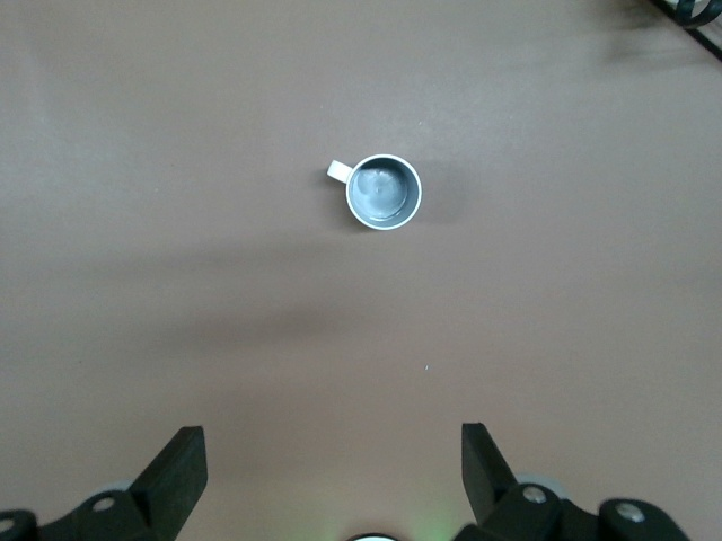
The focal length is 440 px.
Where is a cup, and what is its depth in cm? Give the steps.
Location: (381, 185)
Edges: (370, 156), (382, 229)
Size in the image = √((382 - 370)² + (229 - 156)²) = 74 px
Real size ≈ 8.9 cm
Depth = focal length × real size / size in the image = 440 × 8.9 / 74 = 52.9 cm
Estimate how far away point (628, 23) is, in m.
0.528
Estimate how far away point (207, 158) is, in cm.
56.3
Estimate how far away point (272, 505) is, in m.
0.668
